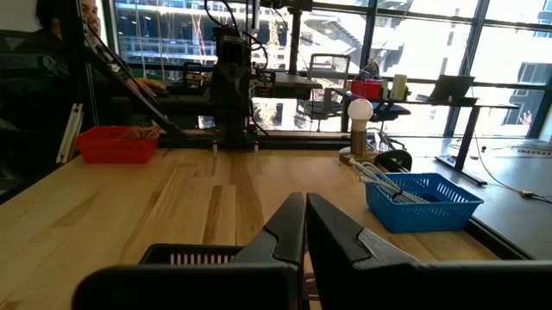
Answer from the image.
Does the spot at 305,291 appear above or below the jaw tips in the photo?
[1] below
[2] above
1
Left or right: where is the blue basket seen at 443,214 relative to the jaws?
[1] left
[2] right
2
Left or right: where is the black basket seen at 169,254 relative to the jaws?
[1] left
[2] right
1
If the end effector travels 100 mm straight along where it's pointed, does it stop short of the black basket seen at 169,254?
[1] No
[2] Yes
2
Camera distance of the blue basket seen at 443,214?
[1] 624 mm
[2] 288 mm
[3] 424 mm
3
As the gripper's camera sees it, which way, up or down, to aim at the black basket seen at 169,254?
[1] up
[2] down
2
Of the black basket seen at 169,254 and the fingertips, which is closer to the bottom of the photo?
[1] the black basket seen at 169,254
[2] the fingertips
1
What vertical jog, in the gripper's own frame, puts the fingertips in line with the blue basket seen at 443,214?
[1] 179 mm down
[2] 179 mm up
1
